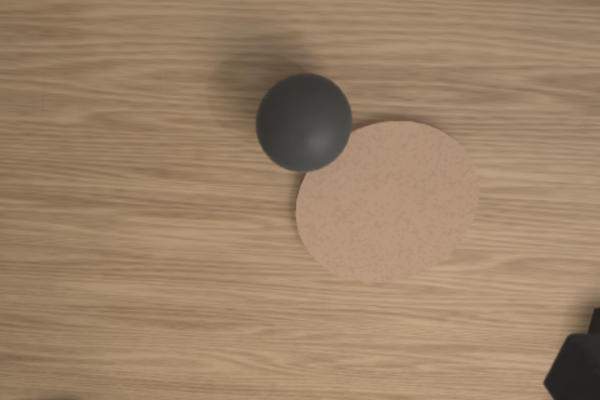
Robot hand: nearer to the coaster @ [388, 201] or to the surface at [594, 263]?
The coaster @ [388, 201].
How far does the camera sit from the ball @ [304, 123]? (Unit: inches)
7.0in.
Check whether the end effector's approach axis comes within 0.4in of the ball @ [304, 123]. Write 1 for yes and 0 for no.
0
